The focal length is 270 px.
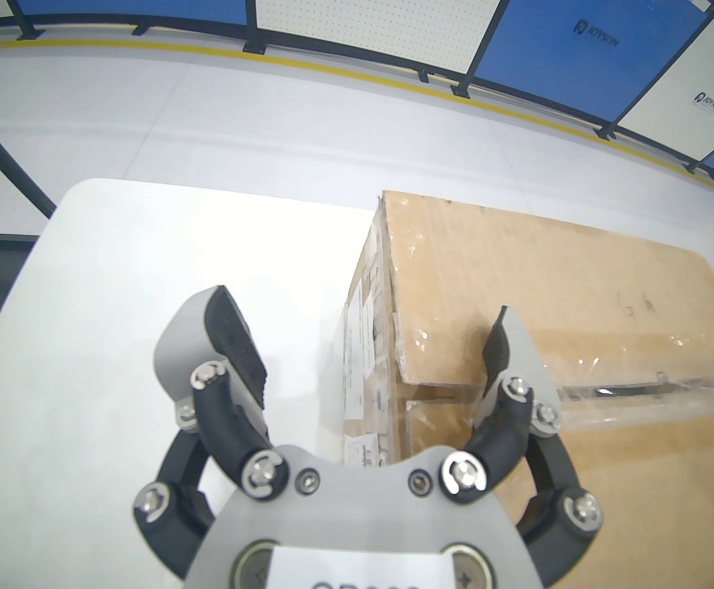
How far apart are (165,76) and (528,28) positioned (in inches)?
89.53

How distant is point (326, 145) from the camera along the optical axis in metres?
1.36

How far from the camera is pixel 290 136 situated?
1.34 m

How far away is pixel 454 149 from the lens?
1.59 m

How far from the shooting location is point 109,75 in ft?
4.19

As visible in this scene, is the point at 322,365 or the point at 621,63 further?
the point at 621,63

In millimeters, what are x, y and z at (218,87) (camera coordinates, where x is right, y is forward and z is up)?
(-799, 1398, 1147)

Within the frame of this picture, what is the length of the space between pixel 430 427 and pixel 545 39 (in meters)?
2.68

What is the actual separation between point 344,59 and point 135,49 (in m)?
1.29

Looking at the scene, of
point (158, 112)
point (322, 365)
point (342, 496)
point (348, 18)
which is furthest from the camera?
point (348, 18)

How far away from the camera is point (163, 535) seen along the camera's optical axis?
0.201 ft

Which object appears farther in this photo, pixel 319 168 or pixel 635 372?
pixel 319 168

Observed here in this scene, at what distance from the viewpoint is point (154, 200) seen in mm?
308

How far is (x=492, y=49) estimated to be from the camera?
1.73 m

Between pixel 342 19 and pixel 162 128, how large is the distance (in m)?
1.30

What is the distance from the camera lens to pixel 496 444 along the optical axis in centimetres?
6.8

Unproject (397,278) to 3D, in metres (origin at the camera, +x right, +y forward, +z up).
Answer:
(0.016, 0.125, 0.008)

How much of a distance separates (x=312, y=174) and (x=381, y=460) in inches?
52.01

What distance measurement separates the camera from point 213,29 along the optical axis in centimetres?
154.3

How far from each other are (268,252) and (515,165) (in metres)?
1.88

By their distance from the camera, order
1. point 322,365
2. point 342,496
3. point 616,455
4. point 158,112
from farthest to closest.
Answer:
point 158,112
point 322,365
point 616,455
point 342,496

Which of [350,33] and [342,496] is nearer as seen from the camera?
[342,496]

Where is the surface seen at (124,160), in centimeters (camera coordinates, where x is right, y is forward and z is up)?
(-101.0, 106.0, 57.0)
